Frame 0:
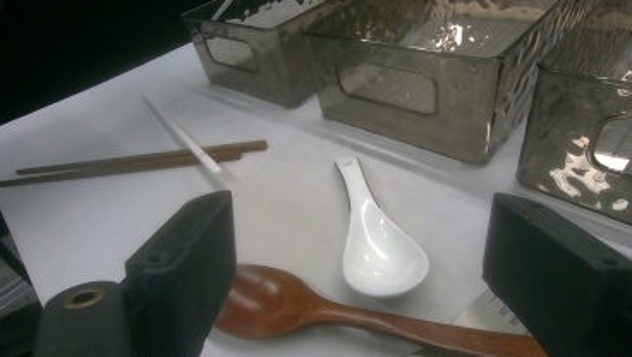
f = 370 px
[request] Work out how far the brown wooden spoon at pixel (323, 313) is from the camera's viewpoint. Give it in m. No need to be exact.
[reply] 0.17
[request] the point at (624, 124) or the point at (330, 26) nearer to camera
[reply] point at (624, 124)
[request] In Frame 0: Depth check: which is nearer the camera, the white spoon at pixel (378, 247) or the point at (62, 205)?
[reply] white spoon at pixel (378, 247)
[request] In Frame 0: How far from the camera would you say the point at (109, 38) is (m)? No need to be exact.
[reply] 0.84
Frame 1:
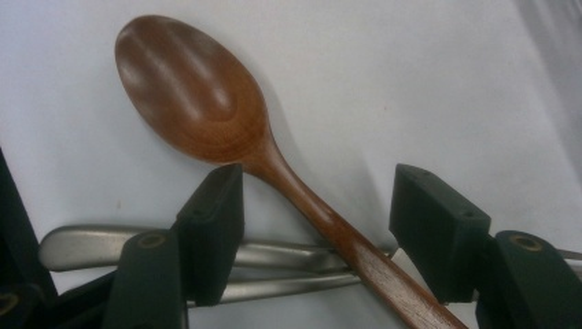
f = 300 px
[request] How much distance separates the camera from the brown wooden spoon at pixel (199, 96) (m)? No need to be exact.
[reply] 0.11
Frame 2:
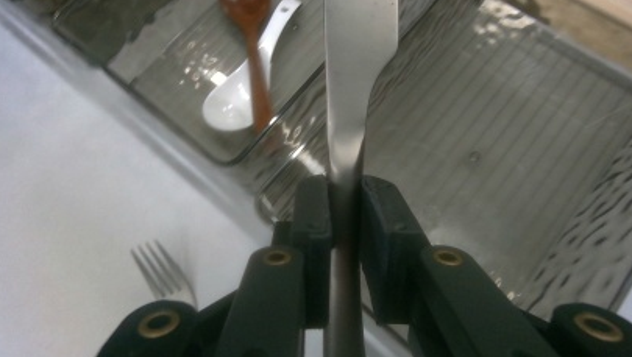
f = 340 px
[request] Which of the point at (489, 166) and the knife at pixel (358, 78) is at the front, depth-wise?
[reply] knife at pixel (358, 78)
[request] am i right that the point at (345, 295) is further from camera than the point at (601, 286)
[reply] no
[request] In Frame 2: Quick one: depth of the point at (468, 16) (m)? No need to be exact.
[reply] 0.28
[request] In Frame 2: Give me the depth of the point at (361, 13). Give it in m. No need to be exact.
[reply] 0.09
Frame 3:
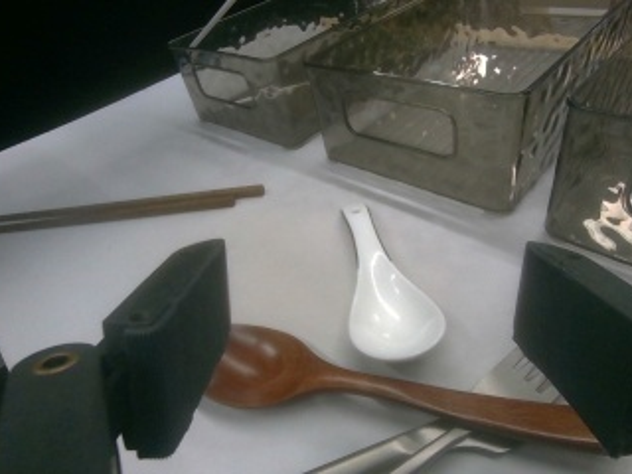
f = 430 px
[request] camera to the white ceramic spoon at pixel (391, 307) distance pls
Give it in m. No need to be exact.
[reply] 0.20
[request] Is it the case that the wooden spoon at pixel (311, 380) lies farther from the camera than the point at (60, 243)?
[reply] no
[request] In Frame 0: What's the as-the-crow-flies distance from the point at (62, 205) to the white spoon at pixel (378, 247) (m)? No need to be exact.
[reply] 0.27
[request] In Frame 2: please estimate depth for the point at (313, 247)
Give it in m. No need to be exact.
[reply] 0.07
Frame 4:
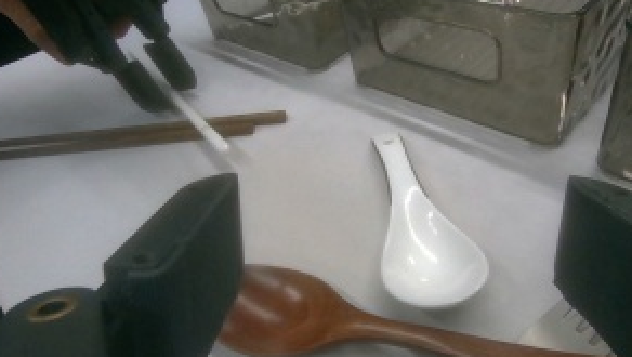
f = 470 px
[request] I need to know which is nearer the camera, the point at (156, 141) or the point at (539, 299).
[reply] point at (539, 299)
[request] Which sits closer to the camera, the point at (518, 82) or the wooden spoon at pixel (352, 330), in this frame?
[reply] wooden spoon at pixel (352, 330)
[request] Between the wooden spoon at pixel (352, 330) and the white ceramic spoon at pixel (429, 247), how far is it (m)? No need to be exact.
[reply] 0.05
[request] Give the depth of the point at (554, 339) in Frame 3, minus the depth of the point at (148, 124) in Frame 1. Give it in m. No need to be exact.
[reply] -0.03
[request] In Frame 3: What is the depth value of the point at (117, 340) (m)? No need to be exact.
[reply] 0.07
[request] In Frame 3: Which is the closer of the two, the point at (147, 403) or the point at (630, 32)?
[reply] point at (147, 403)
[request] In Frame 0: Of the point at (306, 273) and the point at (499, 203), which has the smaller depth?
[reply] point at (499, 203)
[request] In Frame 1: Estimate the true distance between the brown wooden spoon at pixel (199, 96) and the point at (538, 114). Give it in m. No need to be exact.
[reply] 0.14
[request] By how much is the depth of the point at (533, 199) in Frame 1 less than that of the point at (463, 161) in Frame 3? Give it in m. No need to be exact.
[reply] 0.12
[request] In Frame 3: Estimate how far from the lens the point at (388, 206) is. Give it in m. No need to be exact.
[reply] 0.28
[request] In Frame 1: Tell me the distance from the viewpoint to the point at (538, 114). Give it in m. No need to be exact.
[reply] 0.12
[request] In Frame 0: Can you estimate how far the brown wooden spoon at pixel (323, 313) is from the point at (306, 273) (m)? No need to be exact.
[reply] 0.04
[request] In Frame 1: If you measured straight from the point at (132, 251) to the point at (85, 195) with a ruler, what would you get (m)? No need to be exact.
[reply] 0.08
